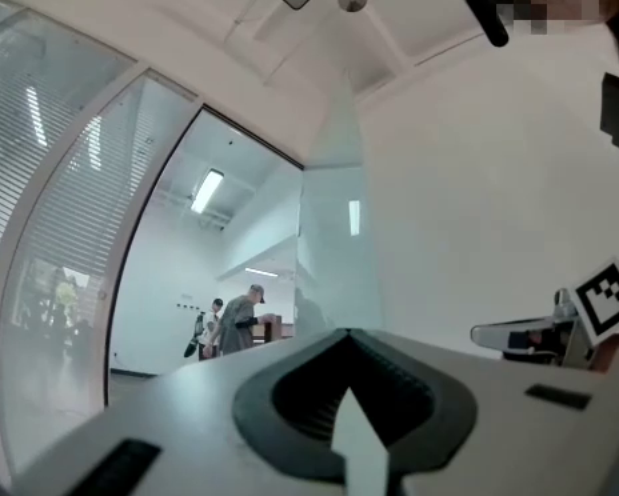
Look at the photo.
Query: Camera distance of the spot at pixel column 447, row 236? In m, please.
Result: roughly 0.885 meters
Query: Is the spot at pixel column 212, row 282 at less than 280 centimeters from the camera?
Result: no
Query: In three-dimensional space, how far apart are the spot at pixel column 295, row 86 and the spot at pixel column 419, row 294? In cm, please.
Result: roughly 231.9 centimeters
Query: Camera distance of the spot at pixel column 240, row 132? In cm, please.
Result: roughly 125.7 centimeters
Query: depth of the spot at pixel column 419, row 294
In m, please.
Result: roughly 0.923 meters
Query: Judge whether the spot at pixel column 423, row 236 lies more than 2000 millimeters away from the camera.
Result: no
